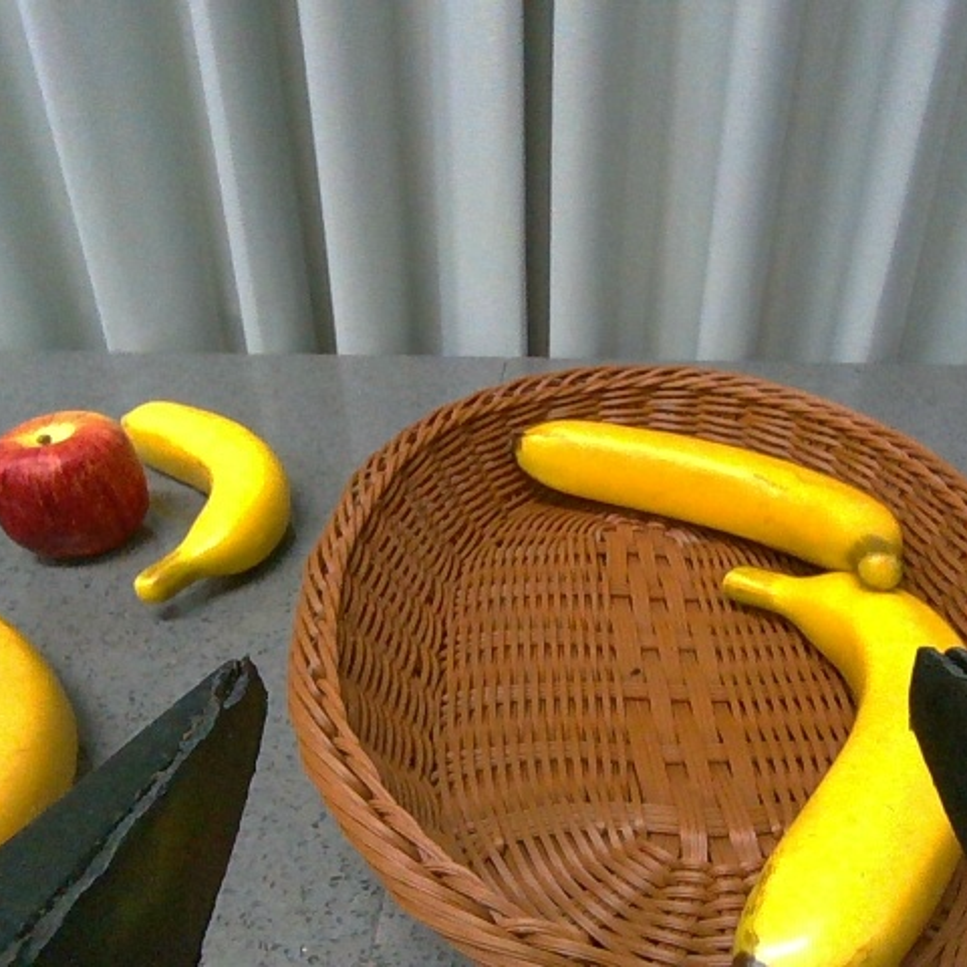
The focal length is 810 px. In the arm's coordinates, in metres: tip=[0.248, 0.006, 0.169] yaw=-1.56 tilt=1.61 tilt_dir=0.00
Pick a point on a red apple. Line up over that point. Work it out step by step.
Red apple: pixel (65, 484)
Spot straight below the gripper: below the image
Gap right in the image ≈ -0.208 m
Gap up in the image ≈ 0.245 m
Image right, in the arm's axes = (cos(yaw), sin(yaw)) = (cos(-1.56), sin(-1.56)) = (0.011, -1.000)
Image up, in the arm's axes = (-sin(yaw), cos(yaw)) = (1.000, 0.011)
Move = gap right · image right + gap up · image up = -0.208 · (0.011, -1.000) + 0.245 · (1.000, 0.011) = (0.243, 0.211) m
New position = tip + move = (0.248, 0.006) + (0.243, 0.211) = (0.491, 0.217) m
Length of the move = √(0.243² + 0.211²) = 0.322 m
Already lined up (within 0.02 m)? 0.322 ≥ 0.02, so no
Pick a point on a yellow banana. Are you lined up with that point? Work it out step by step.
Yellow banana: pixel (7, 750)
Spot straight below the gripper: below the image
Gap right in the image ≈ -0.162 m
Gap up in the image ≈ 0.102 m
Image right, in the arm's axes = (cos(yaw), sin(yaw)) = (cos(-1.56), sin(-1.56)) = (0.011, -1.000)
Image up, in the arm's axes = (-sin(yaw), cos(yaw)) = (1.000, 0.011)
Move = gap right · image right + gap up · image up = -0.162 · (0.011, -1.000) + 0.102 · (1.000, 0.011) = (0.100, 0.163) m
New position = tip + move = (0.248, 0.006) + (0.100, 0.163) = (0.348, 0.169) m
Length of the move = √(0.100² + 0.163²) = 0.191 m
Lined up (within 0.02 m)? 0.191 ≥ 0.02, so no
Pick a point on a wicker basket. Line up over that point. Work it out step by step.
Wicker basket: pixel (567, 746)
Spot straight below the gripper: below the image
Gap right in the image ≈ 0.011 m
Gap up in the image ≈ 0.124 m
Image right, in the arm's axes = (cos(yaw), sin(yaw)) = (cos(-1.56), sin(-1.56)) = (0.011, -1.000)
Image up, in the arm's axes = (-sin(yaw), cos(yaw)) = (1.000, 0.011)
Move = gap right · image right + gap up · image up = 0.011 · (0.011, -1.000) + 0.124 · (1.000, 0.011) = (0.124, -0.010) m
New position = tip + move = (0.248, 0.006) + (0.124, -0.010) = (0.372, -0.004) m
Length of the move = √(0.124² + (-0.010)²) = 0.124 m
Already lined up (within 0.02 m)? 0.124 ≥ 0.02, so no
